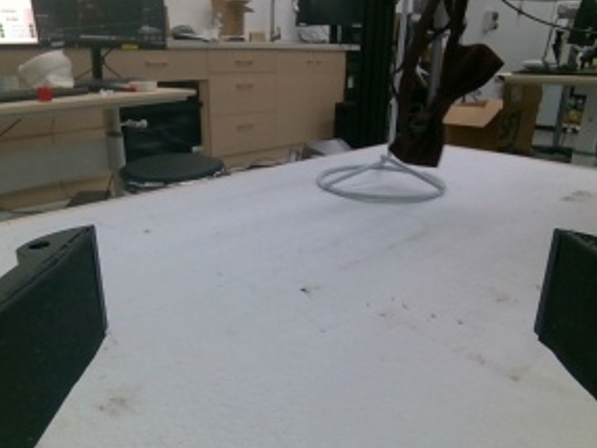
the strap at <440, 86> depth (from camera): 0.412 m.
the spot at <130, 17> / the strap at <440, 86> distance: 1.819 m.
z offset the spot at <380, 24> from the spot at <409, 438>: 2.351 m.
distance from the spot at <409, 438> to the spot at <380, 24>: 2.665 m.
